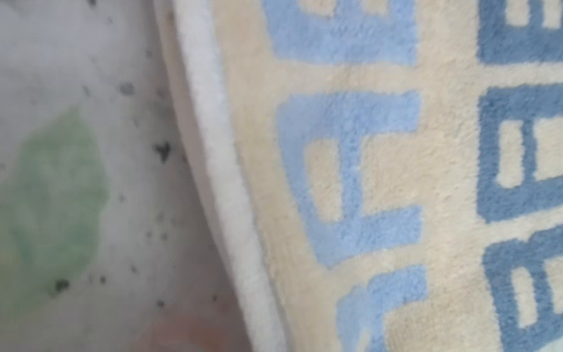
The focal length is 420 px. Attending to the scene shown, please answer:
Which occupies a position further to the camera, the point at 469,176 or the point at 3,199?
the point at 469,176

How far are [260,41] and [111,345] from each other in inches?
2.58

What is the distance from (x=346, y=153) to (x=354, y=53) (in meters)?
0.020

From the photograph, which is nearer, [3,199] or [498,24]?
[3,199]

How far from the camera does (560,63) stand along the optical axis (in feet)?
0.379

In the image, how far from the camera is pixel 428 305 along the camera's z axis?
10.5 centimetres

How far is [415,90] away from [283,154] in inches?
1.38

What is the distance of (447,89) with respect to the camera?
0.100 m

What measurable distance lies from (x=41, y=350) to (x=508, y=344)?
0.388ft

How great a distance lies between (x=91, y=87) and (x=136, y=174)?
0.017 metres

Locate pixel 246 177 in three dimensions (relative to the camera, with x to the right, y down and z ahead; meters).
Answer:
(-0.007, 0.001, 0.087)

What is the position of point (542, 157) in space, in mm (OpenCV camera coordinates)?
(77, -5, 116)

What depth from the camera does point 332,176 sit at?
0.305 ft

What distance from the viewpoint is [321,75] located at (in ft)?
0.293

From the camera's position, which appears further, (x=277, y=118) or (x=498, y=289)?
(x=498, y=289)

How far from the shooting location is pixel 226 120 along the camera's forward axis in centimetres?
8.5

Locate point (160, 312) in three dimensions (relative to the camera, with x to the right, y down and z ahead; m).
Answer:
(-0.026, 0.028, 0.091)

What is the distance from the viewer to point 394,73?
0.309ft

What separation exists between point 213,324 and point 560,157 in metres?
0.110

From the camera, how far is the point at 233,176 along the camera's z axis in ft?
0.283

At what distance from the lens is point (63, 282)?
8.4 cm
